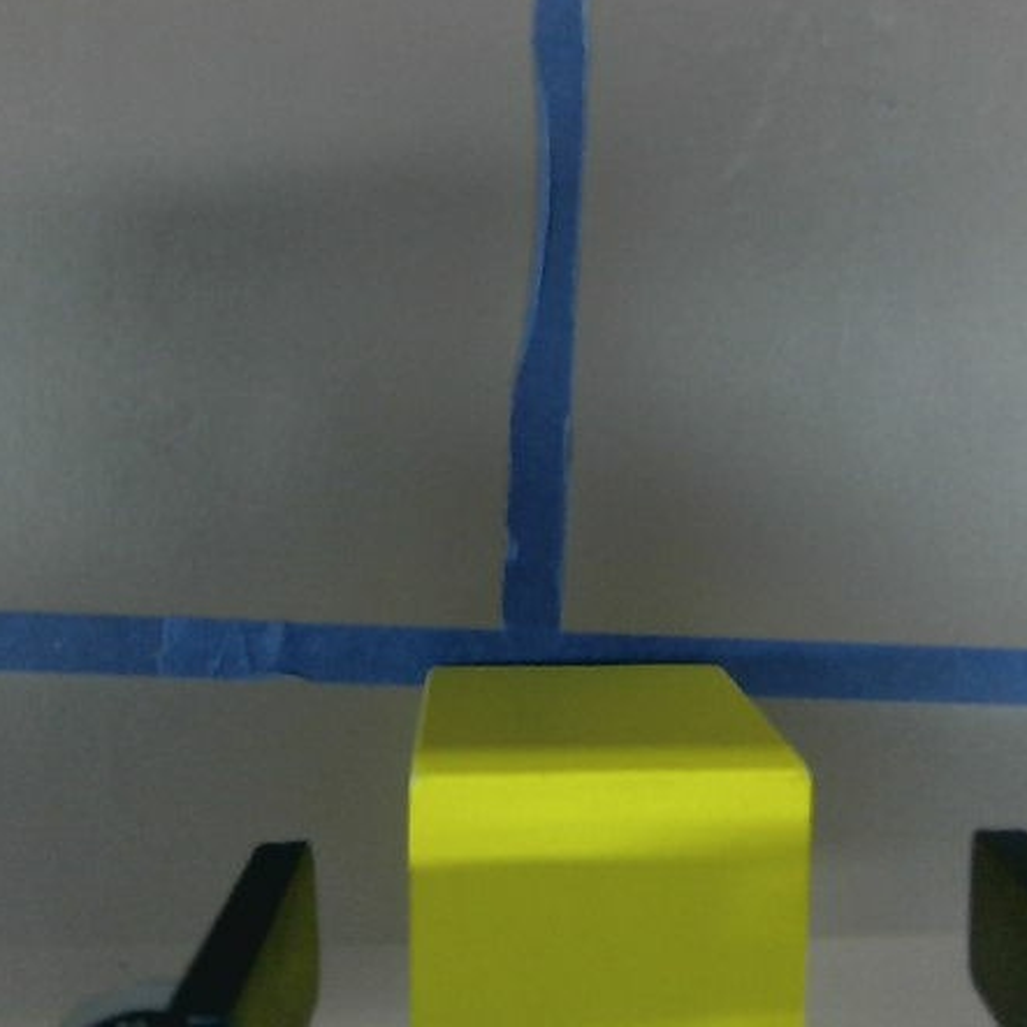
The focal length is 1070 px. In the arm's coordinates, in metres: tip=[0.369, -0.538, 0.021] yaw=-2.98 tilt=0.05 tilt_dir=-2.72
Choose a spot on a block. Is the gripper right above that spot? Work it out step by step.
Block: pixel (603, 840)
Going straight down, the gripper lands at: (634, 859)
Offset right in the picture ≈ -0.007 m
Offset up in the picture ≈ 0.014 m
Picture right, in the arm's axes = (cos(yaw), sin(yaw)) = (cos(-2.98), sin(-2.98)) = (-0.987, -0.161)
Picture up, in the arm's axes = (-sin(yaw), cos(yaw)) = (0.161, -0.987)
Move = offset right · picture right + offset up · picture up = -0.007 · (-0.987, -0.161) + 0.014 · (0.161, -0.987) = (0.009, -0.013) m
Goal = tip + move = (0.369, -0.538) + (0.009, -0.013) = (0.378, -0.551) m
Distance to move = √(0.009² + (-0.013)²) = 0.016 m
Lined up (within 0.02 m)? 0.016 < 0.02, so yes
